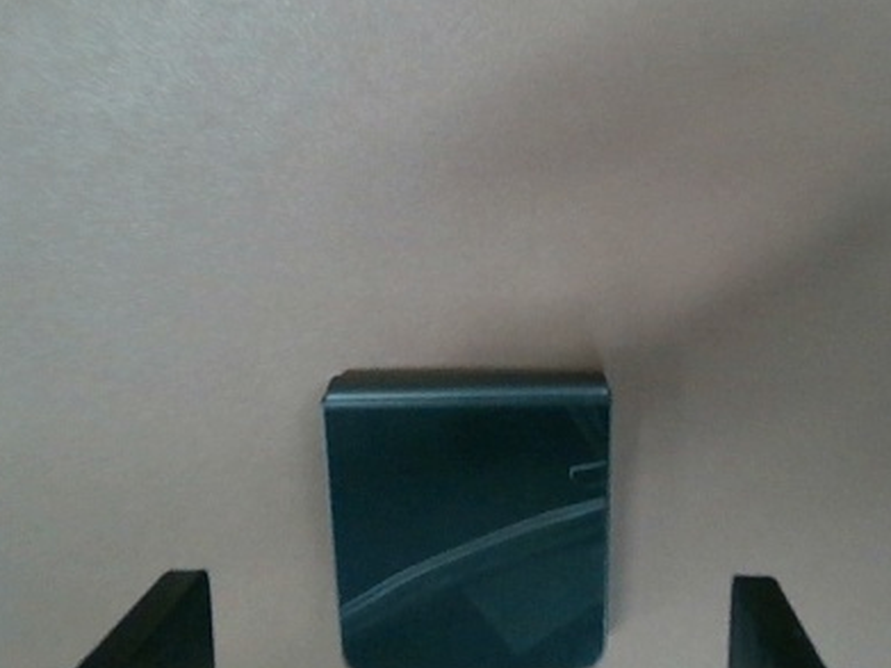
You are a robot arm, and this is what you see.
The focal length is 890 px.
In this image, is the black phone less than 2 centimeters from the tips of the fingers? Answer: Nope
